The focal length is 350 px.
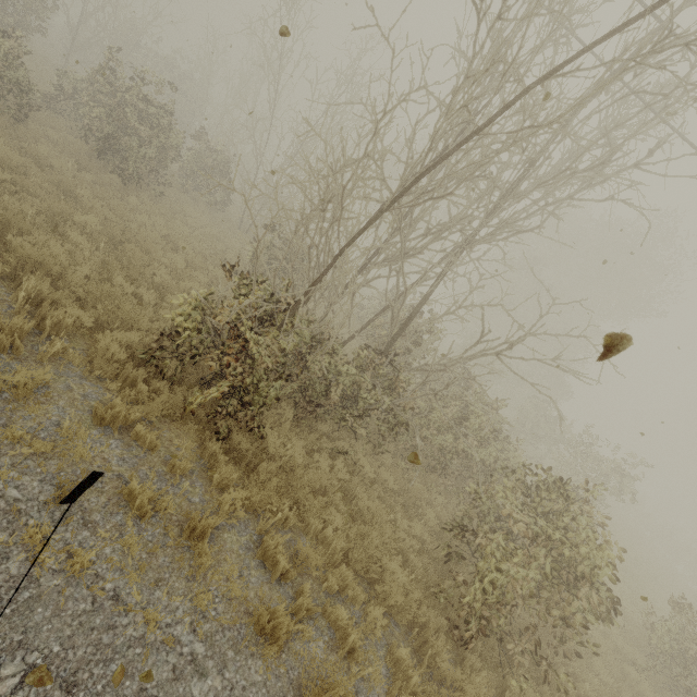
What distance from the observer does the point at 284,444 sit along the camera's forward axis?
7297 millimetres

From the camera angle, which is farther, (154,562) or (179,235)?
(179,235)

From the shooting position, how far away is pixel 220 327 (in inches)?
223

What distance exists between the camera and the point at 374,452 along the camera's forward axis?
904cm

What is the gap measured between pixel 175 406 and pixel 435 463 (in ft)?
22.9

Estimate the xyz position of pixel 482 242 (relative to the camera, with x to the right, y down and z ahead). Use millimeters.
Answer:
(2926, -2310, 7582)

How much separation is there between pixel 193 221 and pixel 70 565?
13.3 m

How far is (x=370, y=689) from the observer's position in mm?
4285

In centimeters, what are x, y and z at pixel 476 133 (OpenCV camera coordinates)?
(158, -266, 432)

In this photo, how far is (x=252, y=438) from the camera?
6270mm

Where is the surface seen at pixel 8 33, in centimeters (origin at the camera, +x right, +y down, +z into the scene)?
(-1029, -953, 1054)

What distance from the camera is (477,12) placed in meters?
4.00

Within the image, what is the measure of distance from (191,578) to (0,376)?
336 cm

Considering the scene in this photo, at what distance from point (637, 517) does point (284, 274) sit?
3416 cm

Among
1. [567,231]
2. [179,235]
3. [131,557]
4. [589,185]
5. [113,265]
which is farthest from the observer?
[567,231]

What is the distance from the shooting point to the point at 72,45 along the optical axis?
1992 cm

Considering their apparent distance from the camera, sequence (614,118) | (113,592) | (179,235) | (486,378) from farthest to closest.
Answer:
(486,378) → (179,235) → (614,118) → (113,592)

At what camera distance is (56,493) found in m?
3.55

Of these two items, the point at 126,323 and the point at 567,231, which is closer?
the point at 126,323

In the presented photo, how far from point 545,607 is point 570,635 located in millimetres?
1055

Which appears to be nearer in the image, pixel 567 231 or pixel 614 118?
pixel 614 118
